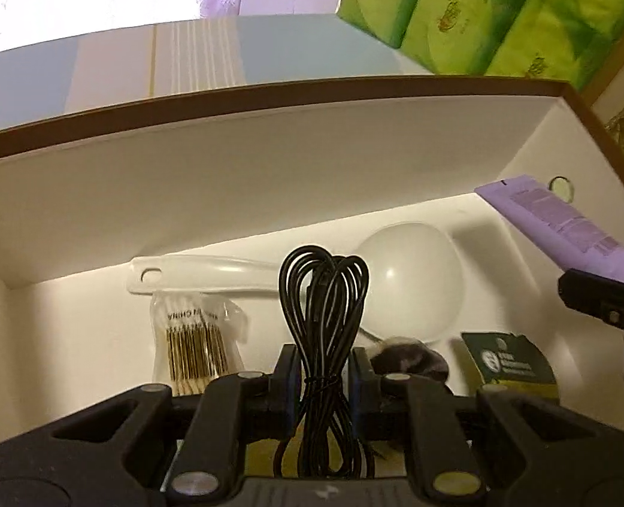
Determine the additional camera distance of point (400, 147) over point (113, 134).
~3.0 inches

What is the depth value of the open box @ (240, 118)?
~6.8 inches

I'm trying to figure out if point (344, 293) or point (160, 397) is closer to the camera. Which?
Point (160, 397)

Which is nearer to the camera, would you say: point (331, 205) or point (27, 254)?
Point (27, 254)

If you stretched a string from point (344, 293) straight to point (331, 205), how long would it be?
~4.3 inches

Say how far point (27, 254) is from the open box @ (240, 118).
~5.2 inches

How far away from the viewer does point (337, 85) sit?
~7.0 inches

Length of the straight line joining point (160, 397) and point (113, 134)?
~4.3 inches

